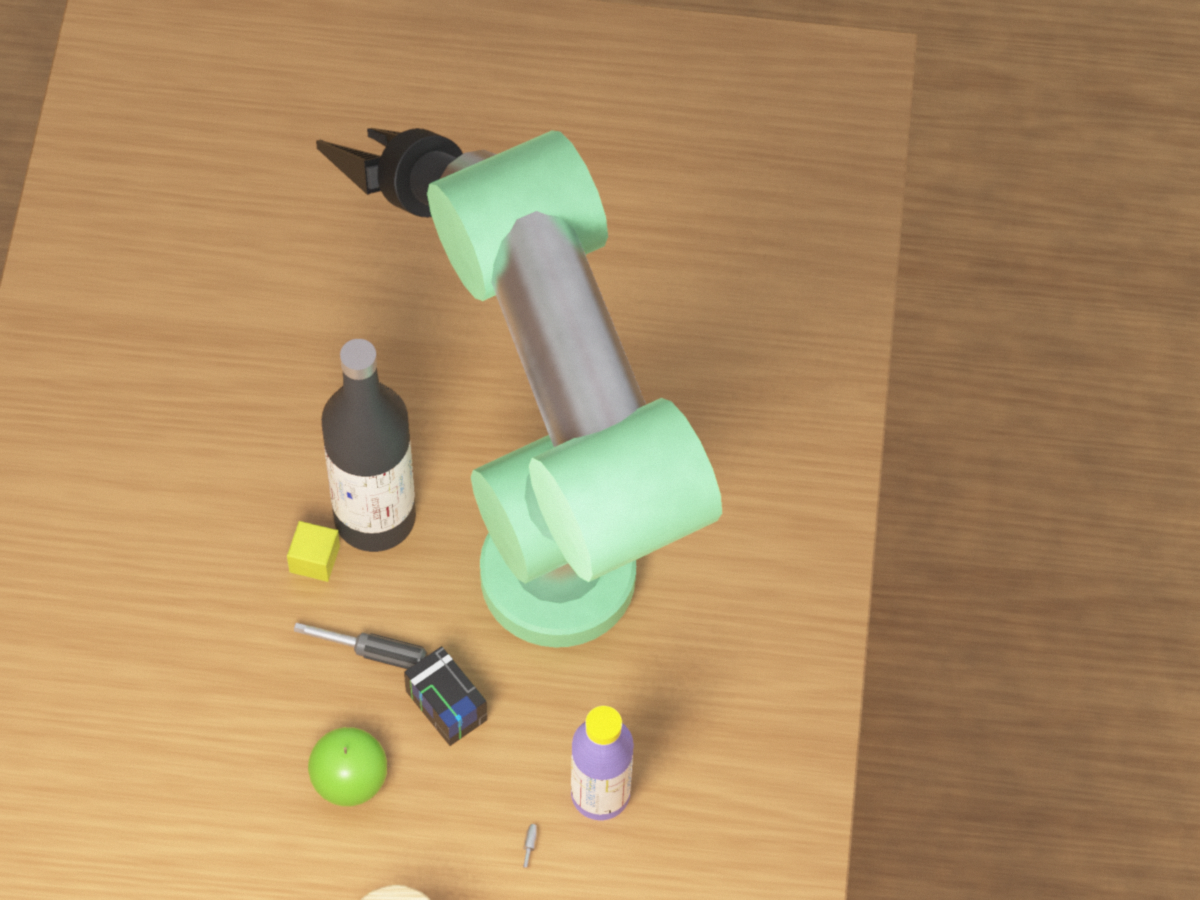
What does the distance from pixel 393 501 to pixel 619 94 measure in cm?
54.9

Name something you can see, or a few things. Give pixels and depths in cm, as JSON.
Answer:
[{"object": "plug", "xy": [529, 842], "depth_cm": 275.4}, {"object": "screwdriver", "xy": [371, 646], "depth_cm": 282.7}]

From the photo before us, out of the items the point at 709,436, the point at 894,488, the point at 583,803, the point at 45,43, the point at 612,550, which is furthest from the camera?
the point at 45,43

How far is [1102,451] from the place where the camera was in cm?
368.4

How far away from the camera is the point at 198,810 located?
2.774 m

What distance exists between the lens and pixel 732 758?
2805mm

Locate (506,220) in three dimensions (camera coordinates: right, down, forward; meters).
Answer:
(-0.078, -0.191, 2.621)

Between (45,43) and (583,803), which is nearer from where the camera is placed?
(583,803)

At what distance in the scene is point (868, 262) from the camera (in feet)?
10.001

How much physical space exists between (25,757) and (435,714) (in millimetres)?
367

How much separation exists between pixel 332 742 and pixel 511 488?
0.908ft

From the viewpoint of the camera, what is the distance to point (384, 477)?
2.770 m

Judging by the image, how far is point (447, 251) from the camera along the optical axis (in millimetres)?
2709

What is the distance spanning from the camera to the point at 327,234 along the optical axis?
3.053 metres

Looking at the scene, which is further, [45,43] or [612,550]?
[45,43]

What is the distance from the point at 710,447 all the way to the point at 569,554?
17.97 inches

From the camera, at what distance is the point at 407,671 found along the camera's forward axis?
2.790 metres

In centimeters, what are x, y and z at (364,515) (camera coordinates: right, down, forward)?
(-21.1, 5.9, 282.9)
